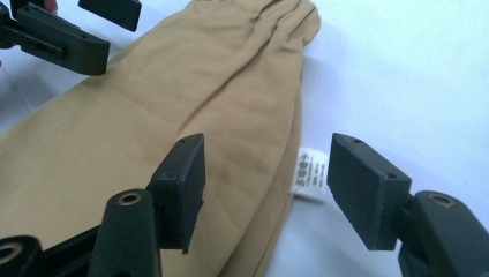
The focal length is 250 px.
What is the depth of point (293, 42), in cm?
16.2
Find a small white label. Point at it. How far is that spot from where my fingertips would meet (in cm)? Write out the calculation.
Where the fingertips would meet: pixel (263, 152), depth ≈ 11.2 cm
Small white label: pixel (310, 176), depth ≈ 12.7 cm
Forward = object depth - fingertip depth = 12.7 - 11.2 = 1.5 cm
Right of the fingertips ≈ 2.5 cm
Down from the fingertips ≈ 1.3 cm
Distance = √(forward² + right² + down²) = √(1.5² + 2.5² + 1.3²) = 3.2 cm
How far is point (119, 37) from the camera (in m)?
0.23
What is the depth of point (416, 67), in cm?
15.3
